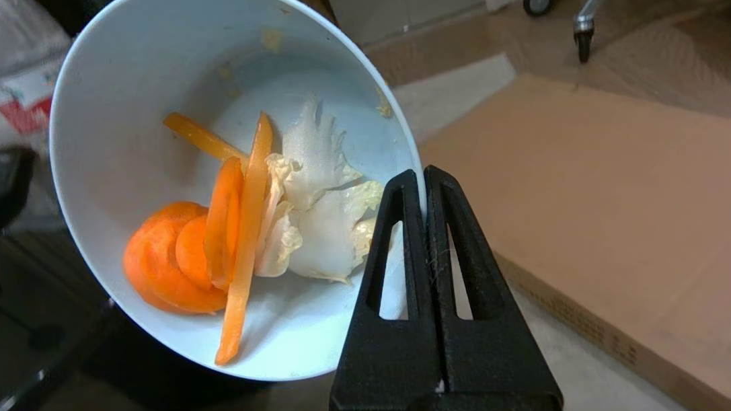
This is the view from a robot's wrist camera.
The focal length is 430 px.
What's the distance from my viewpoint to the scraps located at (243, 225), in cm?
About 15.9 centimeters.

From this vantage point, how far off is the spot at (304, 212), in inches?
About 6.6 inches.

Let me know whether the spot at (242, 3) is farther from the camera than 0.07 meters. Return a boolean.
True

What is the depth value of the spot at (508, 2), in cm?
About 159.1 centimeters.

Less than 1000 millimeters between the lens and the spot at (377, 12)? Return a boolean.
False

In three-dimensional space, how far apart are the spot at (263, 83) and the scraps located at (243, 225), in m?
About 0.054 meters.

